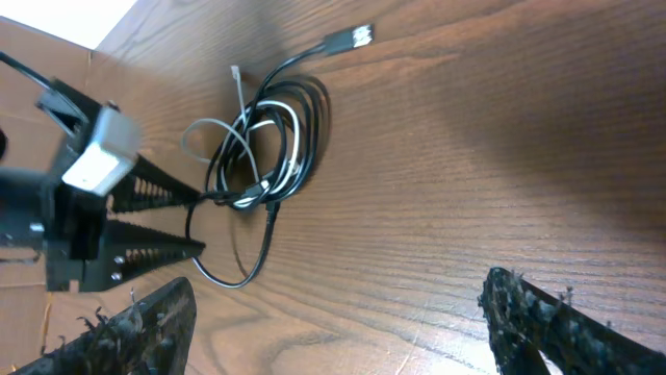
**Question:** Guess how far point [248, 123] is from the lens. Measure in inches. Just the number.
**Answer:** 12.6

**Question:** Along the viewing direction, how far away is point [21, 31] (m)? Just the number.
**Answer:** 0.780

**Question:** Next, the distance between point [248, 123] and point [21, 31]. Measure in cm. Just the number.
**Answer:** 84.4

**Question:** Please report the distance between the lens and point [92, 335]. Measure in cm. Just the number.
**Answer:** 6.3

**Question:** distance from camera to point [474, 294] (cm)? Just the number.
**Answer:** 18.0

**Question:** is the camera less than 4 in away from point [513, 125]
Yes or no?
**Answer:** No

